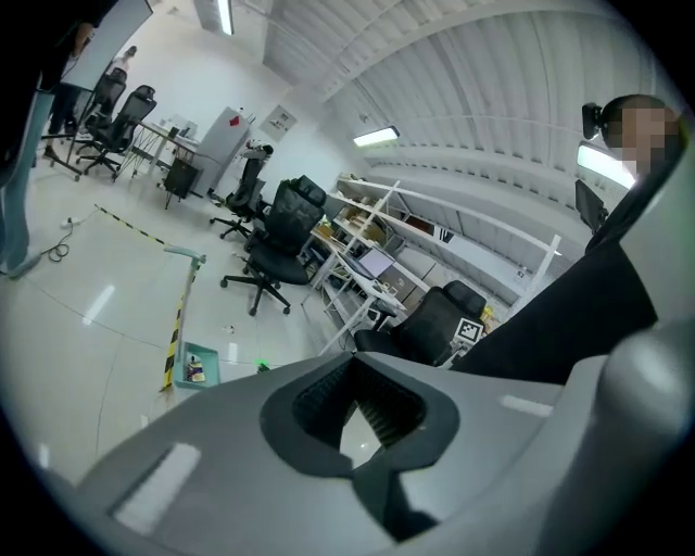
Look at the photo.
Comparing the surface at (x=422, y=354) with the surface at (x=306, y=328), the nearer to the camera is the surface at (x=422, y=354).
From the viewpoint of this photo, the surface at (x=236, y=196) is 1.70 m away.
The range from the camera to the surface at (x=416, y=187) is 2.84 m.
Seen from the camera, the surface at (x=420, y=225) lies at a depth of 4.18 m.
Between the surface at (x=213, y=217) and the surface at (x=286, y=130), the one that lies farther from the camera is the surface at (x=286, y=130).
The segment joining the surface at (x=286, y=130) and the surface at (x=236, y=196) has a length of 2.08 m.
